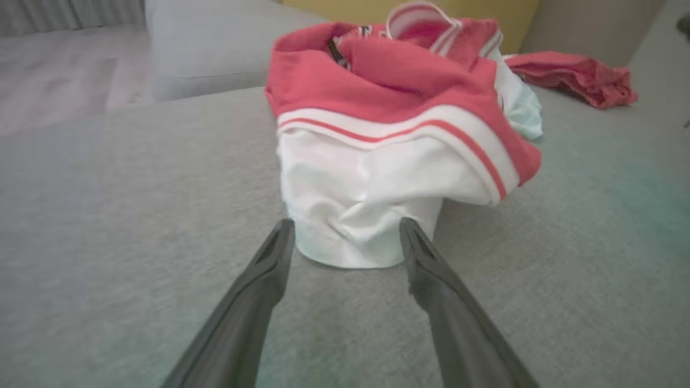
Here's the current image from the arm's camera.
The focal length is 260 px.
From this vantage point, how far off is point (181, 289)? 10.6 cm.
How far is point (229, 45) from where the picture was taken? 51.1 cm.
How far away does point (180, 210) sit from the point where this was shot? 13.6 cm.
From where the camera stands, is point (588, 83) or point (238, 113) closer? Point (238, 113).
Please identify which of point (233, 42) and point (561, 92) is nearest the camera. Point (561, 92).
